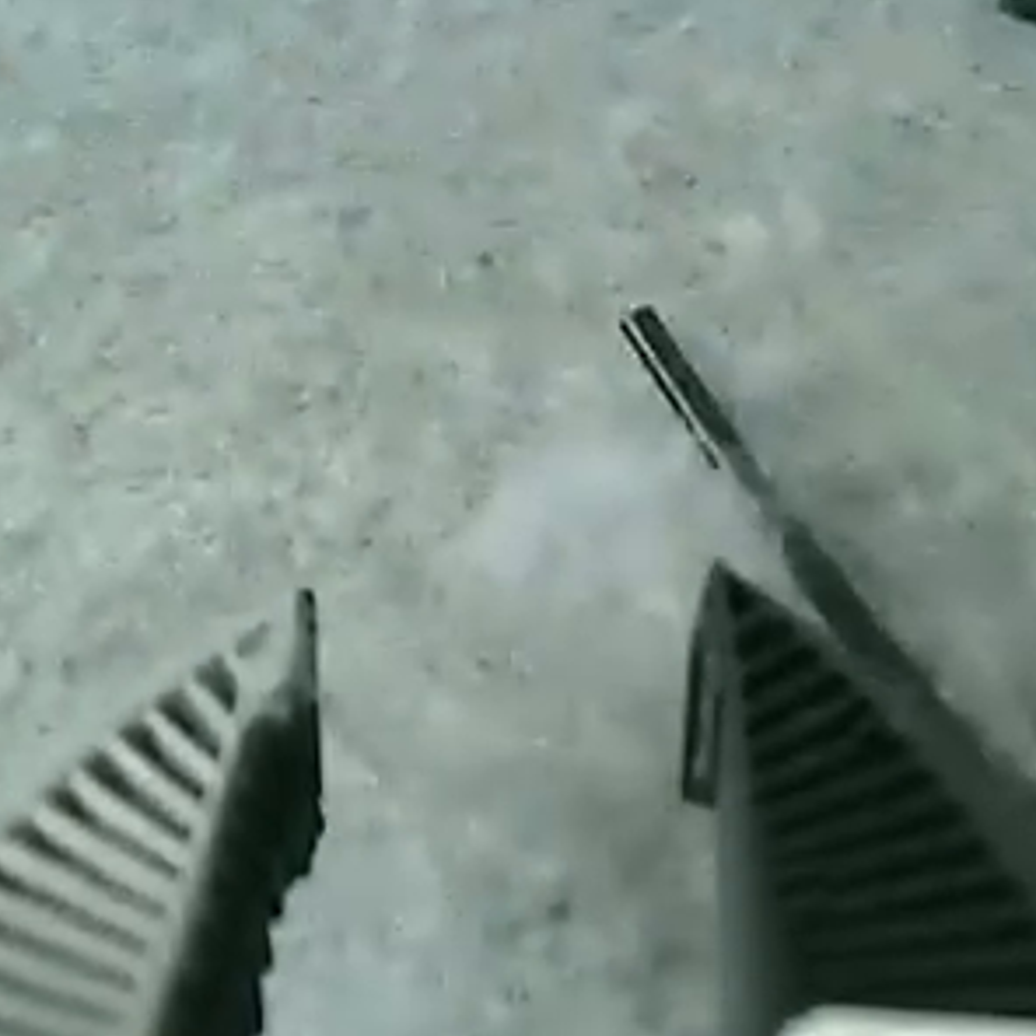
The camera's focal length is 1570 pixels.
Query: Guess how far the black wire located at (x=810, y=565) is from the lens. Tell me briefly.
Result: 8.1 in or so.
